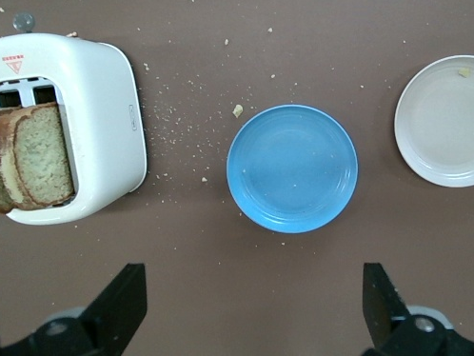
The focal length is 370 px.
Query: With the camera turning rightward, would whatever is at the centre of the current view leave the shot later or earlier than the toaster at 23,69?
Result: Later
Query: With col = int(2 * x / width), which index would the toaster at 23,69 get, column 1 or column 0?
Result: Column 0
